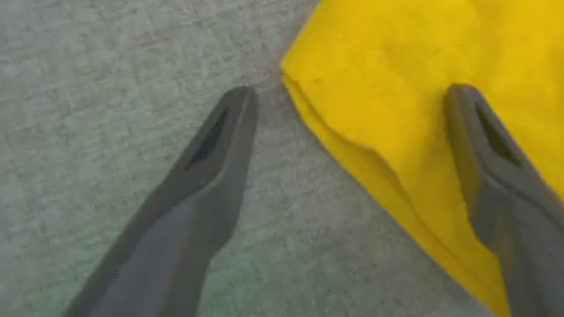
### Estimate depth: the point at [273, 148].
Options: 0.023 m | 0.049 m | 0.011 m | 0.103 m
0.103 m

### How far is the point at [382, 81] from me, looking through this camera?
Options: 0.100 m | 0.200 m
0.100 m

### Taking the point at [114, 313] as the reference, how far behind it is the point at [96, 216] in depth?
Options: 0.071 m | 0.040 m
0.040 m

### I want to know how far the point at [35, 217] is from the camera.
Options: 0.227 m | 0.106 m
0.106 m

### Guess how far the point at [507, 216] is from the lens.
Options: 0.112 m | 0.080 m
0.080 m

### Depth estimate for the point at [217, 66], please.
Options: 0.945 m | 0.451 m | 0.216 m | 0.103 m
0.103 m

